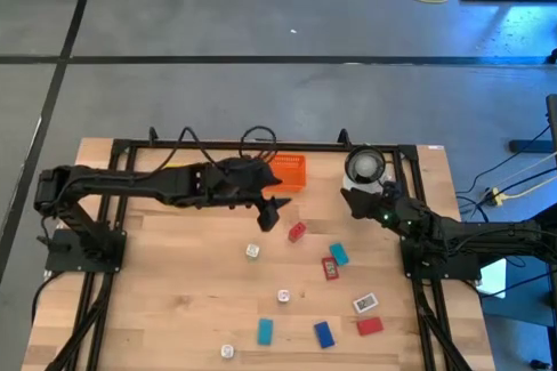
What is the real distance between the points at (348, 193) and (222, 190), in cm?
40.7
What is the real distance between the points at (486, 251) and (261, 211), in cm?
54.9
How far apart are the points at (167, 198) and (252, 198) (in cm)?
18.0
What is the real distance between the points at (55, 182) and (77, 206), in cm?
10.1
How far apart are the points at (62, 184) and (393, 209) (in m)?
0.743
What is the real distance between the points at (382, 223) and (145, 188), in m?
0.587
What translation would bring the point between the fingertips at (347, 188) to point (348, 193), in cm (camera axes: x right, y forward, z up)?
-0.9, -4.9, -1.4
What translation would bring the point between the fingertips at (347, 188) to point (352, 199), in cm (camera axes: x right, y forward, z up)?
-0.2, -5.7, -2.9
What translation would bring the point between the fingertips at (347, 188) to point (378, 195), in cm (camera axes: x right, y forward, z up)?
8.4, -0.3, -1.9
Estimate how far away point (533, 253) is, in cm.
79.6
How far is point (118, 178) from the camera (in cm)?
66.9
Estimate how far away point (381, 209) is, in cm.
91.6
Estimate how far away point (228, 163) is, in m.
0.665
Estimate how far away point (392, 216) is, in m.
0.902
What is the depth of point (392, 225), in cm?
90.3
